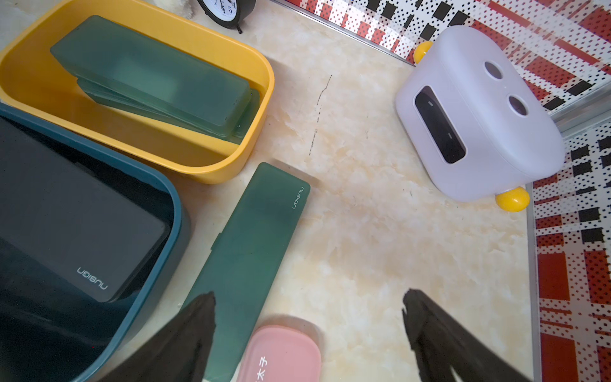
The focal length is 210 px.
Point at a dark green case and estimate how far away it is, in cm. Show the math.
Location: (249, 247)
Edge pixels: (207, 259), (270, 286)
Apparent size = √((270 - 207)² + (286 - 259)²) = 69 px
Physical size ≈ 7.0 cm
Distance = focal length · physical size / apparent size = 210 · 7.0 / 69 = 21.3 cm
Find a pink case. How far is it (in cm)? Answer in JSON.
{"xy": [283, 353], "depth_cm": 22.0}
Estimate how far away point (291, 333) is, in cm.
22.6
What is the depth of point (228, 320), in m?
0.21
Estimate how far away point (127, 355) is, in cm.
20.2
